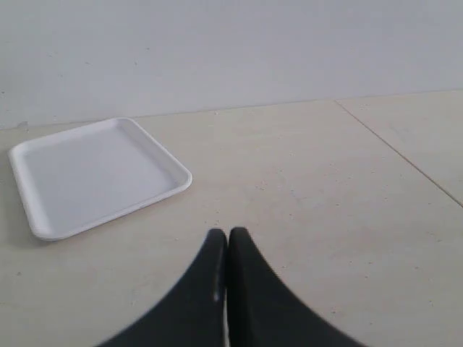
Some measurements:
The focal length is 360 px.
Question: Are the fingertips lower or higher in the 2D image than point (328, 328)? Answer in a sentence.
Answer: The fingertips are higher in the 2D image.

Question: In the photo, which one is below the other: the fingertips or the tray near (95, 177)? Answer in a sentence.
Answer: In the photo, the fingertips are below the tray near (95, 177).

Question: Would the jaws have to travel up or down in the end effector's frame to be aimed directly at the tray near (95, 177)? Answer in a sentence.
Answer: In the gripper's frame, the vertical direction toward the tray near (95, 177) is down.

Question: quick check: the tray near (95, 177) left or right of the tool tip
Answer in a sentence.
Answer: Measured against the claw, the tray near (95, 177) lies left.

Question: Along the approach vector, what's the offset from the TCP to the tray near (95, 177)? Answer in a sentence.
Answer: The approach depth from the fingertips to the tray near (95, 177) is about 35.9 centimeters.

